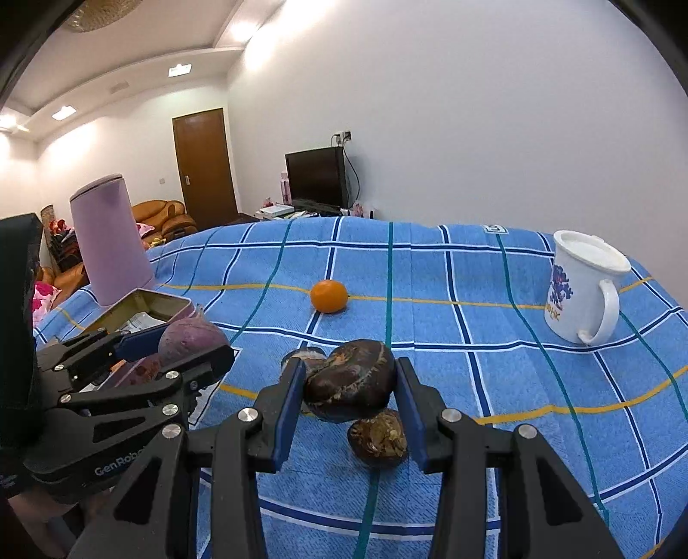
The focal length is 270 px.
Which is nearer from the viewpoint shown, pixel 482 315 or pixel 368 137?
pixel 482 315

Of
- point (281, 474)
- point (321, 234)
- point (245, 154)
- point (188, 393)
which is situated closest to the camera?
point (188, 393)

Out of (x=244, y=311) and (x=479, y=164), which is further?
(x=479, y=164)

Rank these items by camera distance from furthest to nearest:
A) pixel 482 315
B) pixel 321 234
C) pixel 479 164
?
pixel 479 164
pixel 321 234
pixel 482 315

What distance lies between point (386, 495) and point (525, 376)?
14.2cm

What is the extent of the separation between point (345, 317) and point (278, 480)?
18.0 cm

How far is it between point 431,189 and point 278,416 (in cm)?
146.0

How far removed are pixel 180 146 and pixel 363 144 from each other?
3.426 meters

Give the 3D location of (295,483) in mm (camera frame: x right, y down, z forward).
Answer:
(-31, 115, 130)

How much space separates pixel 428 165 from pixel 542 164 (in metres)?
0.623

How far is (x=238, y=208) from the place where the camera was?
415.6cm

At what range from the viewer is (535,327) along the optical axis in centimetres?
22.9

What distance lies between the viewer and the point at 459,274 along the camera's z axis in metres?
0.306

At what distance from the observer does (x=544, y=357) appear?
186 millimetres

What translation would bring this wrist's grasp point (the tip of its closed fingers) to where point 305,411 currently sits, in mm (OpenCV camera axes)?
(-31, 47, 47)

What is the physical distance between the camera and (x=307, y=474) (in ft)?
0.445

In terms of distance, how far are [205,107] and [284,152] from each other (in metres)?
2.408

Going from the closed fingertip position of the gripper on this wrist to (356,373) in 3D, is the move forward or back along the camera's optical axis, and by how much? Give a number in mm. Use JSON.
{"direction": "back", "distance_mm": 32}

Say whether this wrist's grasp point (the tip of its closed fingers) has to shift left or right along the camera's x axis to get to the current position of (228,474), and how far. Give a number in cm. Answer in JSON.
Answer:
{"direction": "left", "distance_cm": 3.0}

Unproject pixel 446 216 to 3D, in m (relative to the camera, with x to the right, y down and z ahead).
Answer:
(0.537, -0.426, 1.306)

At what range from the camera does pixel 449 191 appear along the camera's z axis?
4.020ft

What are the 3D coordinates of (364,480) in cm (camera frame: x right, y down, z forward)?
(1.1, 11.1, 13.2)

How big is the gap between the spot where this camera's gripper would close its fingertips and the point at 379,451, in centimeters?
5.5

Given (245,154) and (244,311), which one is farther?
(245,154)

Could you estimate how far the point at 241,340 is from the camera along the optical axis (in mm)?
254

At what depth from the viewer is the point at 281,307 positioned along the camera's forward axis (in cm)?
29.8

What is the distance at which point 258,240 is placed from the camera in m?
0.391
